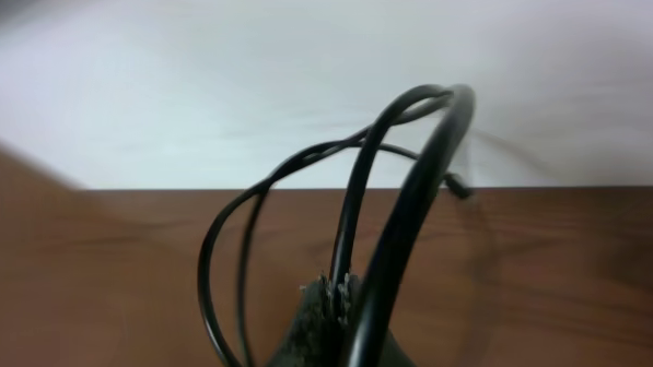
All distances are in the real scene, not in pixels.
Straight-line distance, the spot at pixel (479, 231) to the spot at pixel (510, 202)?
About 5.0 cm.
how far the spot at pixel (133, 250) from the spot at pixel (46, 67)
About 34.6 cm.
What is the depth value of the spot at pixel (637, 338)?
About 30.7 cm.
Distance of the spot at pixel (479, 231) from the lens?
About 41.4 cm.
how far away is the spot at pixel (46, 67) from the camera in this shot
About 45.7 cm.
Camera distance of the spot at pixel (300, 74)?
About 35.1 cm.
Quick one: depth of the spot at pixel (284, 231)?
About 53.7 cm.
